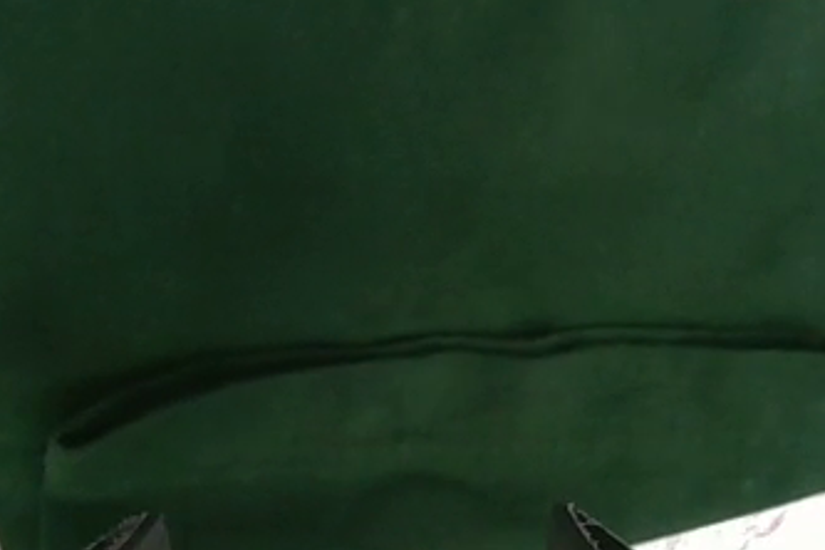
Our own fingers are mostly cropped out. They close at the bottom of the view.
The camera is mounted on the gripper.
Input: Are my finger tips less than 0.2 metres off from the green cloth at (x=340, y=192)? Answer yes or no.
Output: yes
